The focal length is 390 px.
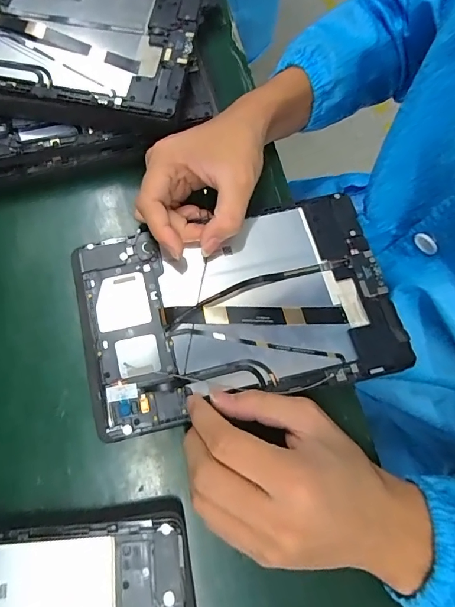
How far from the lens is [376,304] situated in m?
0.346

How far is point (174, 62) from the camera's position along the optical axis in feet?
1.000

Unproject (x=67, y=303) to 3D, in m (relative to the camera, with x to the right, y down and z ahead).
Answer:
(-0.146, -0.003, 0.329)

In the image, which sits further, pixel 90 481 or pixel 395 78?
pixel 395 78

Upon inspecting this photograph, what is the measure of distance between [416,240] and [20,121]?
36.5 centimetres

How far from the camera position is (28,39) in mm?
289

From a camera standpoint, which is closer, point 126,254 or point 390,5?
point 126,254

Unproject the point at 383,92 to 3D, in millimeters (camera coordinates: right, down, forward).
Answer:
(158, -227, 412)

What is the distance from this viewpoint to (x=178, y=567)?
0.287 meters

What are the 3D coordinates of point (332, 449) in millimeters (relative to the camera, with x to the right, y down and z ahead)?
(58, 84, 276)

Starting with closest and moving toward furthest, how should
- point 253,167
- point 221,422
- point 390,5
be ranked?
point 221,422 < point 253,167 < point 390,5

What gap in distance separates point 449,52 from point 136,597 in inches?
15.84

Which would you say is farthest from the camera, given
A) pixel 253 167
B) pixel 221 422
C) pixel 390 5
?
pixel 390 5

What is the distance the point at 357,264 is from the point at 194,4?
277 mm

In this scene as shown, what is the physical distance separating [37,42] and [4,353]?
278mm

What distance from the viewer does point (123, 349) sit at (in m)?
0.302

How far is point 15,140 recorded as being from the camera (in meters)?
0.297

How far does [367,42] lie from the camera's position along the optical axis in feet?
1.142

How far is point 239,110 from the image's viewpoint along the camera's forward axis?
1.057 feet

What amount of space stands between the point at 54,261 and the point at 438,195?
32.5cm

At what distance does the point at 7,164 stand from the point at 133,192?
118 mm

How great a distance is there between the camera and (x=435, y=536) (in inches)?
11.34

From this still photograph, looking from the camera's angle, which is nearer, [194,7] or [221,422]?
[221,422]
